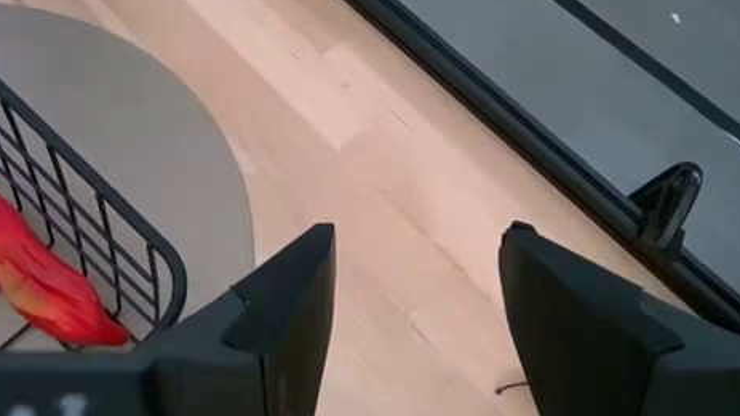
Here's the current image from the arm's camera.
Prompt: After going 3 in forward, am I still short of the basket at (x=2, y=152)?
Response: Yep

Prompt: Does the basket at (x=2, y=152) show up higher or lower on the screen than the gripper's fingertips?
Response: Higher

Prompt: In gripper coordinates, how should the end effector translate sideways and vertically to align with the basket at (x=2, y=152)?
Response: Left 19.2 cm / down 2.7 cm

